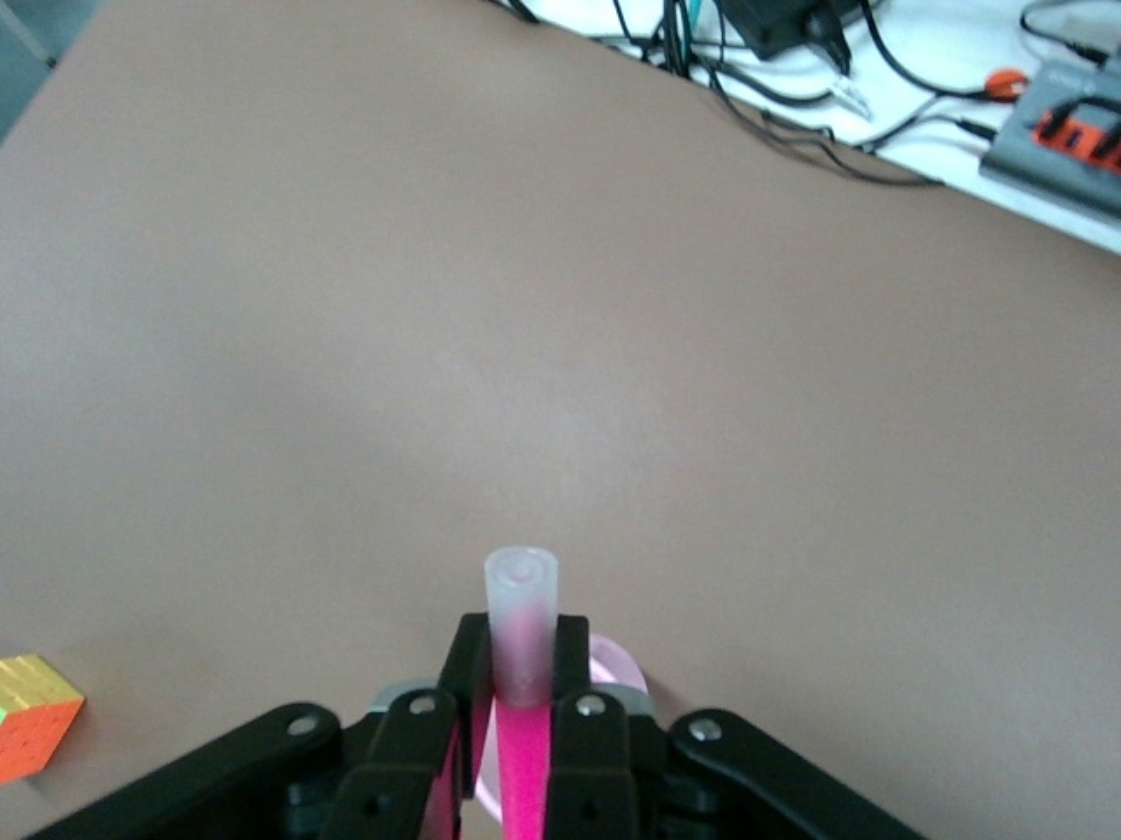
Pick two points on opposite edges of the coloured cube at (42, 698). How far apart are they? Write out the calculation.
Physical size ~ 7.7 cm
Edge pixels: (42, 658), (42, 769)
Size in the image = 769 - 658 = 111 px
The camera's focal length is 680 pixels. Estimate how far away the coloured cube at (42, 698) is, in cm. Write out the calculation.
Depth = focal length * physical size / size in the image = 680 * 7.7 / 111 = 47.2 cm
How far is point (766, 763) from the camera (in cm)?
10.2
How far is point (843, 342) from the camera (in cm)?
43.3
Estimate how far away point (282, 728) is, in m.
0.109
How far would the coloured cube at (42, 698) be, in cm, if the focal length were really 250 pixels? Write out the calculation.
Depth = focal length * physical size / size in the image = 250 * 7.7 / 111 = 17.3 cm
